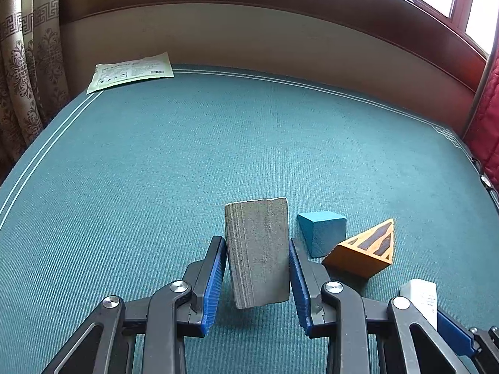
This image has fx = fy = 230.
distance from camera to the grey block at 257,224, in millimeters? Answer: About 103 millimeters
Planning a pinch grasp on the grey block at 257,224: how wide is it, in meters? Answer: About 0.029 meters
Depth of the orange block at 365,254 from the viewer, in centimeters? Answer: About 12.8 centimeters
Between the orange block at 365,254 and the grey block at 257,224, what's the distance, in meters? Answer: About 0.078 meters
